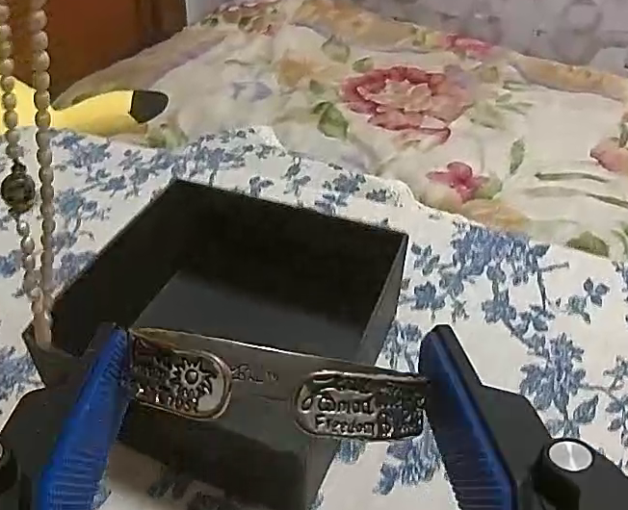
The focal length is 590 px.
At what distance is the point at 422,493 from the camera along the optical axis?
234 millimetres

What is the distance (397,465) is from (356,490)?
2.1 centimetres

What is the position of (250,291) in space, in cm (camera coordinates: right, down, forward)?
(-3.4, 2.0, 32.1)

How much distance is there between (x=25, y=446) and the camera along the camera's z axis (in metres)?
0.08

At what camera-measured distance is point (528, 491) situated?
2.92 inches

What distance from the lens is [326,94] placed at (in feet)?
3.65

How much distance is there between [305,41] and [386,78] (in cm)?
22.2

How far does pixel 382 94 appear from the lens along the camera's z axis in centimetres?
112.4

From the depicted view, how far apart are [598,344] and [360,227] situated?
14.6 centimetres

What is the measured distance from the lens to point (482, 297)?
321mm

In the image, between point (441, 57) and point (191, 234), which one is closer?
point (191, 234)

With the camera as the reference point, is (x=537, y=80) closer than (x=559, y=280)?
No

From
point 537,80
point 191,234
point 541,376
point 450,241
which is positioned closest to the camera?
point 541,376

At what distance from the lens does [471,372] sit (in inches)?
3.99

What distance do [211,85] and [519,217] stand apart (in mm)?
606

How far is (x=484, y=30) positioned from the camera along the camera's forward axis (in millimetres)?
1945

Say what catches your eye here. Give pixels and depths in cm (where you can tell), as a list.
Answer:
- silver engraved cuff bracelet (279, 394)
- open black box (250, 254): 31.3 cm
- long pale bead necklace (37, 2)
- blue floral cloth (581, 378): 27.5 cm

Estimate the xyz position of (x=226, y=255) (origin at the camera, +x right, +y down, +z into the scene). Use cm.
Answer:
(-4.7, 0.1, 32.0)
